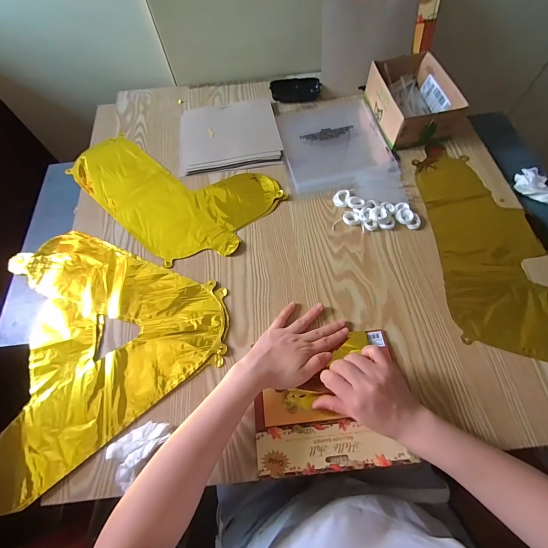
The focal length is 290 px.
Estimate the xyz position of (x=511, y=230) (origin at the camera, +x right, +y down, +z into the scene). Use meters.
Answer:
(0.412, -0.076, 0.509)

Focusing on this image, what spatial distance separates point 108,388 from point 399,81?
0.789 m

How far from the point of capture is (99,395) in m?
0.410

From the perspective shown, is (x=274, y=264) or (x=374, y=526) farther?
(x=274, y=264)

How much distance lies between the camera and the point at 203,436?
307mm

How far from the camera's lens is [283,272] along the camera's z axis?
1.581 ft

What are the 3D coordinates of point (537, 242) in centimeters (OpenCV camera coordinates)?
(44.5, -5.4, 49.7)

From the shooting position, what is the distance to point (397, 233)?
503mm

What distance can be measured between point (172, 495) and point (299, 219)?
42.0cm

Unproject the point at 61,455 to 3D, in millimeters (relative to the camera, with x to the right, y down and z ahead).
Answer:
(-273, 234, 378)

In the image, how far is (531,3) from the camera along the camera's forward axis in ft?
2.313

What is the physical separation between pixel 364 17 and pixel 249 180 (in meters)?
0.413

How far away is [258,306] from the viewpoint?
0.458m

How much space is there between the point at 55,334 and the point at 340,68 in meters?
0.751

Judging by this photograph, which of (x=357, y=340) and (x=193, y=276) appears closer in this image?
(x=357, y=340)

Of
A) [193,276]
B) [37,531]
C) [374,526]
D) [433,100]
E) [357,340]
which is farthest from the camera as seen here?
[37,531]

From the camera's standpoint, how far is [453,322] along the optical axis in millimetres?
431

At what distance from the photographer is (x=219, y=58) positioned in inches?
28.77

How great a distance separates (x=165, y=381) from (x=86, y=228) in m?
0.334

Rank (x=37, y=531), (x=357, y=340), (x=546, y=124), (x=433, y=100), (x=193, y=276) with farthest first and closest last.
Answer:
(x=546, y=124), (x=37, y=531), (x=433, y=100), (x=193, y=276), (x=357, y=340)

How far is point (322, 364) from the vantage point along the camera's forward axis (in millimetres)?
382

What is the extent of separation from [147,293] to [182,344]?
11.0cm

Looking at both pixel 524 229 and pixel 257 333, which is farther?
pixel 524 229
